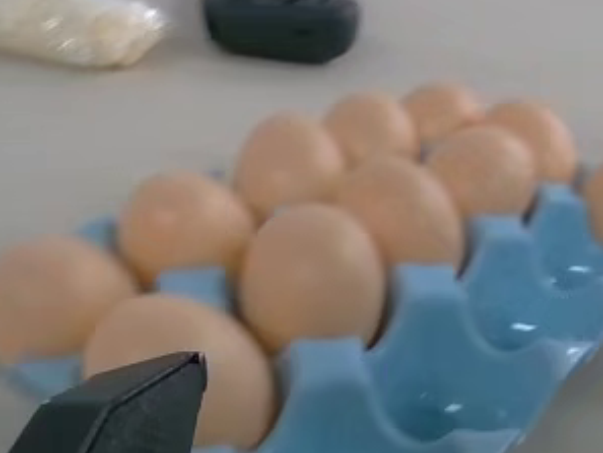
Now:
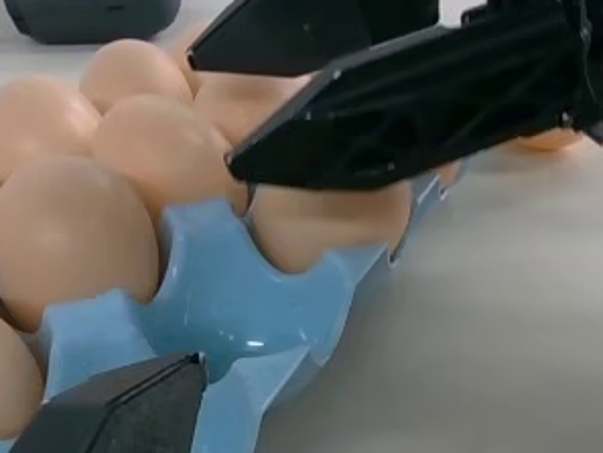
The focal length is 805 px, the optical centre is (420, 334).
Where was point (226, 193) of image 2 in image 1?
[451, 261]
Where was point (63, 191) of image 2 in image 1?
[321, 238]
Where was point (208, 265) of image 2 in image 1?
[431, 323]
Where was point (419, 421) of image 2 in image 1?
out of view
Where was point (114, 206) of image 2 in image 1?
[359, 256]
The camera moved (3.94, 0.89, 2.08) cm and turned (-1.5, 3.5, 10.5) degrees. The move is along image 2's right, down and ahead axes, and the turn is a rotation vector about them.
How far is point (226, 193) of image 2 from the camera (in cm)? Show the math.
Same point in image 1: (451, 261)
Lens distortion: small
Without the rotation = (451, 261) rotated by (1.5, -3.5, -10.5) degrees = (386, 240)
Disparity in x = 386 - 226 = 160 px
Pixels from centre = 386 - 420 = -34 px
Depth = (focal length × move right - pixels from centre × move ahead) / disparity = (805 × 3.94 - (-34) × 2.08) / 160 = (3171.7 - (-70.72)) / 160 = 3242.42 / 160 = 20.3 cm
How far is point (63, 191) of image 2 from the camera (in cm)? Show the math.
Same point in image 1: (321, 238)
Lens distortion: small
Without the rotation = (321, 238) rotated by (1.5, -3.5, -10.5) degrees = (252, 240)
Disparity in x = 252 - 63 = 189 px
Pixels from centre = 252 - 420 = -168 px
Depth = (focal length × move right - pixels from centre × move ahead) / disparity = (805 × 3.94 - (-168) × 2.08) / 189 = (3171.7 - (-349.44)) / 189 = 3521.14 / 189 = 18.6 cm
